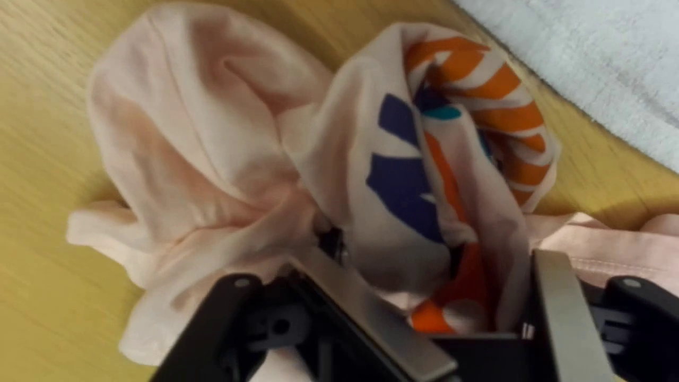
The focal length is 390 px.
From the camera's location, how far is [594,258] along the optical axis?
0.169 metres

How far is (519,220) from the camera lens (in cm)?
12.4

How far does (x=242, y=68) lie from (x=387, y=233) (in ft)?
0.241

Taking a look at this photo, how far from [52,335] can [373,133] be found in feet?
0.733

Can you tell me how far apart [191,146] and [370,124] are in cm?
6.1

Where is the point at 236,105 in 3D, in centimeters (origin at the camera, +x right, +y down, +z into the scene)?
(-3.5, -2.9, 12.9)

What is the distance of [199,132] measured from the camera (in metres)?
0.127

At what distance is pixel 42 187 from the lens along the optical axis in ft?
0.577

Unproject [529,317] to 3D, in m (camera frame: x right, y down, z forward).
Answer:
(0.061, 0.040, 0.126)

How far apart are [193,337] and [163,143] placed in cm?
7.6

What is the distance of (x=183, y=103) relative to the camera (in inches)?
5.01

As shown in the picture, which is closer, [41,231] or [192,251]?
[192,251]

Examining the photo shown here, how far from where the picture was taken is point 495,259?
0.422ft

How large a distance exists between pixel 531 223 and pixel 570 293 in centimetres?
6.9

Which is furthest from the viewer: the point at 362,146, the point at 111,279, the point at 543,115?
the point at 111,279

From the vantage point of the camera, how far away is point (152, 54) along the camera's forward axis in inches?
4.92

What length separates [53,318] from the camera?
8.42 inches

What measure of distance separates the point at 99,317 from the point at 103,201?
0.078m

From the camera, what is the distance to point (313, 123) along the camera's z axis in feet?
0.407

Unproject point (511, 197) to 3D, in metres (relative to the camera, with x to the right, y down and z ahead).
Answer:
(0.055, 0.001, 0.126)

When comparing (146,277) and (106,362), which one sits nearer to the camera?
(146,277)

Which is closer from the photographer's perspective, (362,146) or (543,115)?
(362,146)

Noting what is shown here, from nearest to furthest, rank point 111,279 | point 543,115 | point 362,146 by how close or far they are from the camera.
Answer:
point 362,146 → point 543,115 → point 111,279
